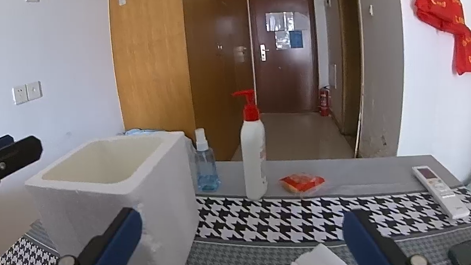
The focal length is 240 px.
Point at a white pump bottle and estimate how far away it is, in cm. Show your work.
Pixel: (254, 156)
Opposite edges: (240, 146), (265, 143)
Apparent size = sqrt((265 - 240)^2 + (146 - 143)^2) = 25 px
Physical size ≈ 4.5 cm
Distance = focal length * physical size / apparent size = 240 * 4.5 / 25 = 43.2 cm
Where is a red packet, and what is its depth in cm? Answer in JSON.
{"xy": [300, 182], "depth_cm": 45.1}
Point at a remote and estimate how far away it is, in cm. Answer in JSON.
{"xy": [439, 191], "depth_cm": 33.9}
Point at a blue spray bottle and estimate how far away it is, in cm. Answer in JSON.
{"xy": [204, 164], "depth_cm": 47.8}
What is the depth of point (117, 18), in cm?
138.4
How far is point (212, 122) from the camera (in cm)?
188.4
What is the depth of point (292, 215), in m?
0.395
